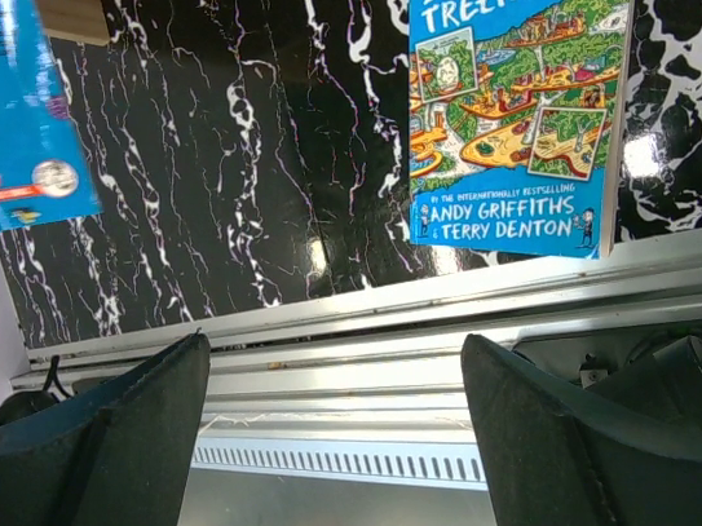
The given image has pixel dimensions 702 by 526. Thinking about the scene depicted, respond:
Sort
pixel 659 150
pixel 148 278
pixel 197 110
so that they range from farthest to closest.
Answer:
1. pixel 148 278
2. pixel 197 110
3. pixel 659 150

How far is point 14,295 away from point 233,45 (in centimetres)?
55.6

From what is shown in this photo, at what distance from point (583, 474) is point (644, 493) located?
0.051 feet

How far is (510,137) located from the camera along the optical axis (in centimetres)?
31.2

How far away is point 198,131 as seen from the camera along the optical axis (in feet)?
1.583

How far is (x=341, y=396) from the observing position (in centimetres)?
44.8

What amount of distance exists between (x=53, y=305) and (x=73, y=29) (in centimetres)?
37.3

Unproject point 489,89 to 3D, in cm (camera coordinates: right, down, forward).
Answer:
(8.5, -10.6, 31.6)

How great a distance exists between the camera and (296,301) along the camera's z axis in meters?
0.457

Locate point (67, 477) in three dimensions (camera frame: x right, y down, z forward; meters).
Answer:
(-0.041, 0.031, 0.071)

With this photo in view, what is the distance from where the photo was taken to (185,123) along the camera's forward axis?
1.607ft

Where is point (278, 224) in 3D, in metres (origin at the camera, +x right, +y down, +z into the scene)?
(-0.065, -0.034, 0.452)

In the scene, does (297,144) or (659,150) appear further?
(297,144)

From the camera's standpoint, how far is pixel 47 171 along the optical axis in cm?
30.5

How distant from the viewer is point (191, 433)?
130 mm

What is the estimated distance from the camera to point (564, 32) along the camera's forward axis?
0.288m

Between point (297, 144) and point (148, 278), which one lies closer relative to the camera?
point (297, 144)

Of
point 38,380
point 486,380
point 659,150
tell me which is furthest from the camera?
point 38,380

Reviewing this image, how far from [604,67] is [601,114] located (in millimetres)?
25

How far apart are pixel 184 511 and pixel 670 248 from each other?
592 mm

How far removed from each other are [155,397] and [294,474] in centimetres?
43.1

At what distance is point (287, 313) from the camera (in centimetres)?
46.6

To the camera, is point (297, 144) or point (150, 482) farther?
point (297, 144)
